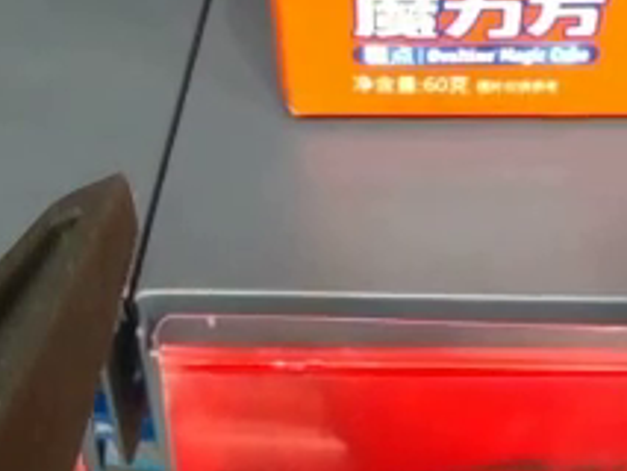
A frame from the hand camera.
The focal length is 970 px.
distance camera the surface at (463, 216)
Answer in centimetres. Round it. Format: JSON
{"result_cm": 20}
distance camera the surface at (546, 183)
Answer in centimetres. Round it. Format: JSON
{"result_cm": 20}
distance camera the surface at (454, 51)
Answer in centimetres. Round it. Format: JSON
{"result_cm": 20}
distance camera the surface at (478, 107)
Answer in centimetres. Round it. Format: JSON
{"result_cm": 21}
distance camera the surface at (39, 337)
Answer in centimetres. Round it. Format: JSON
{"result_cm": 10}
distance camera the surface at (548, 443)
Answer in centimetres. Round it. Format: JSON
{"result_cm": 19}
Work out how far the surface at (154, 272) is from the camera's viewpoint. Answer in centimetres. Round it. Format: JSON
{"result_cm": 20}
